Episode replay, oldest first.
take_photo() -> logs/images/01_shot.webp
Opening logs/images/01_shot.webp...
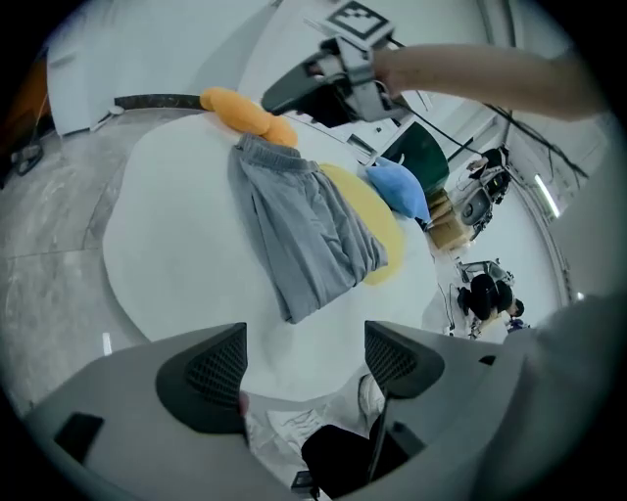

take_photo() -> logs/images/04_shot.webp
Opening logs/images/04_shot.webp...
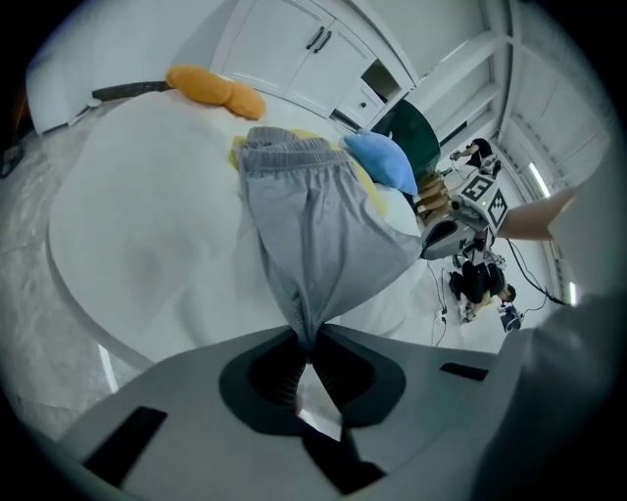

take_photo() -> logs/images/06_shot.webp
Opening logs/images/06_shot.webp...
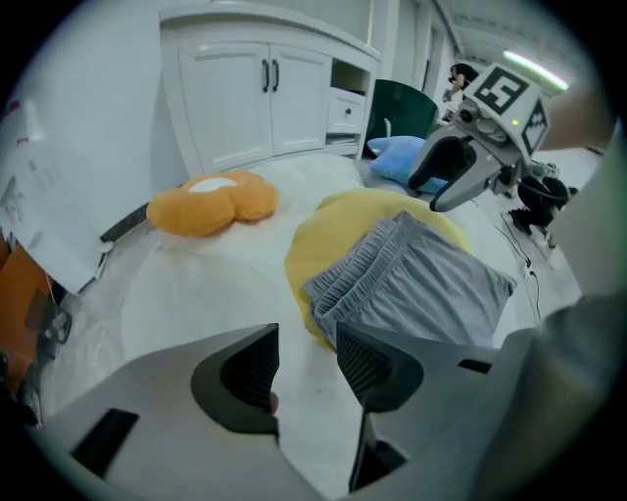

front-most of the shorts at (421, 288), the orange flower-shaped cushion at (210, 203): the shorts
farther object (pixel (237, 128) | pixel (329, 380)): pixel (237, 128)
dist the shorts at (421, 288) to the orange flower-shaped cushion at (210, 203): 13.3 inches
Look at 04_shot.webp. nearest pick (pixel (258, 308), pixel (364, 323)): pixel (258, 308)
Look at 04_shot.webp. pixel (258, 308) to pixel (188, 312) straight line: 2.4 inches
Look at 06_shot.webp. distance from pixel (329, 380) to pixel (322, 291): 3.5 inches
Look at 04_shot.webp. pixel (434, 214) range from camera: 68.3 inches
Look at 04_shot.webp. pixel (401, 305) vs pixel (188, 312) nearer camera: pixel (188, 312)
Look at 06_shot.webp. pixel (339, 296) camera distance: 5.7 inches
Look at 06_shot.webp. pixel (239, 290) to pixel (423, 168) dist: 12.1 inches
